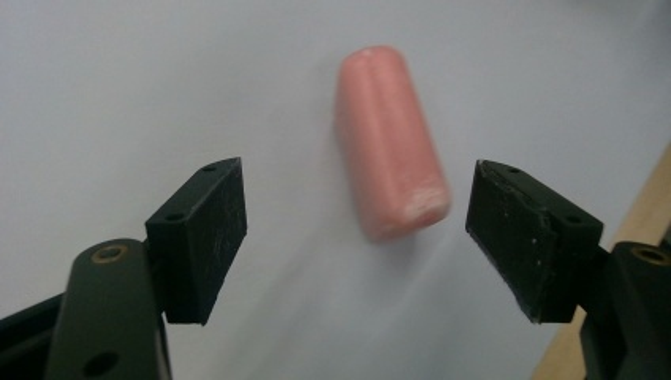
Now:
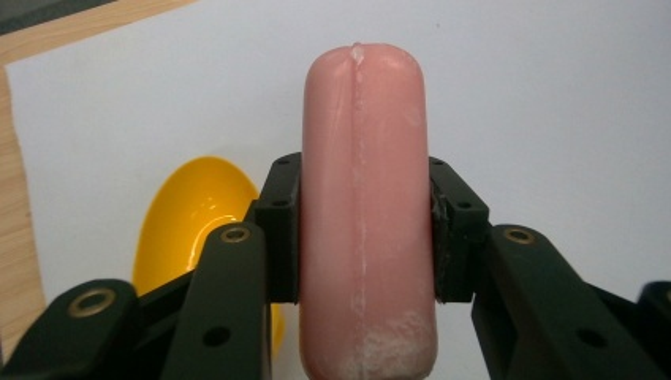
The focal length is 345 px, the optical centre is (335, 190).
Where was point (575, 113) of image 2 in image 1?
[231, 17]
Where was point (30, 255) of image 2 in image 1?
out of view
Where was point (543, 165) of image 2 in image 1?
[194, 105]
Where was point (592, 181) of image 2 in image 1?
[261, 103]
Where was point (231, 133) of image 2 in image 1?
out of view
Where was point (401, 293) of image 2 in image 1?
moved
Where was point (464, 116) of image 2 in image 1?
[77, 72]
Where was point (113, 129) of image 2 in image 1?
out of view
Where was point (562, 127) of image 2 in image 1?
[215, 43]
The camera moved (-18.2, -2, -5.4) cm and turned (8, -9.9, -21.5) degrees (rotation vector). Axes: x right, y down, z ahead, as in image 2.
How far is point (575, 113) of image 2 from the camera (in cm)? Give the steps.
Match in image 1: (231, 17)
Lens distortion: small
Corrected for the turn = (231, 17) rotated by (-8, 9.9, 21.5) degrees = (352, 63)
Parallax in x = 352 - 575 = -223 px
Pixels from centre = 352 - 335 = 17 px
Depth = (focal length * move right - pixels from centre * move ahead) / parallax = (345 * (-18.2) - 17 * (-5.4)) / (-223) = (-6279 - (-91.8)) / (-223) = -6187.2 / (-223) = 27.7 cm
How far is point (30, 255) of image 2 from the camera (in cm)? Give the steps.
Match in image 1: out of view, so can't triangulate
Depth ≈ 25.0 cm
